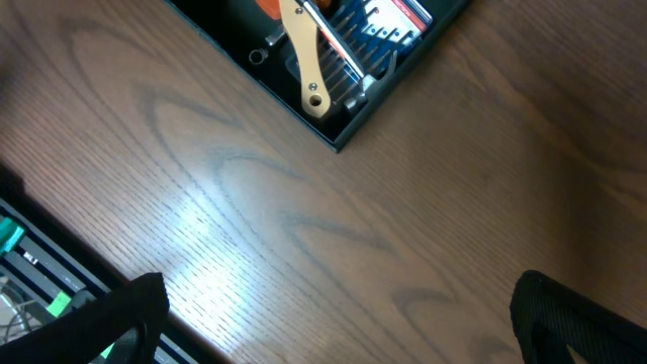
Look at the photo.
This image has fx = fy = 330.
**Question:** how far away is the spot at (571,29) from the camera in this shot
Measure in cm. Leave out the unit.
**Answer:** 31.7

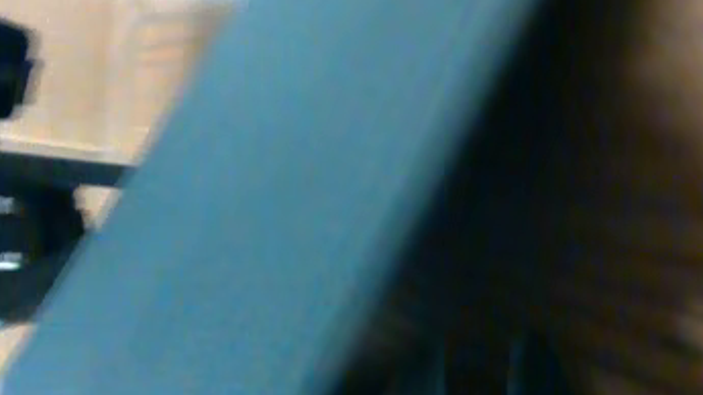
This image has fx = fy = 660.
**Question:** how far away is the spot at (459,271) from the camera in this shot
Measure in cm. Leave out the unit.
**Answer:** 13.8

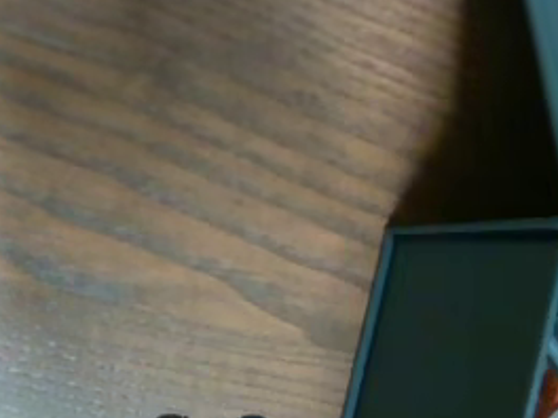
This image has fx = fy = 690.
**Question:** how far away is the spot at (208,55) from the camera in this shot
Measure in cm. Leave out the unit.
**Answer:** 21.5

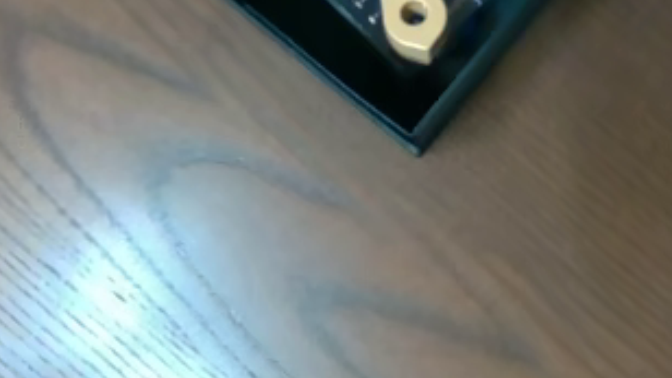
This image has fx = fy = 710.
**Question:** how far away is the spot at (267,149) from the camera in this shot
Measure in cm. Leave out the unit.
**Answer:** 33.6

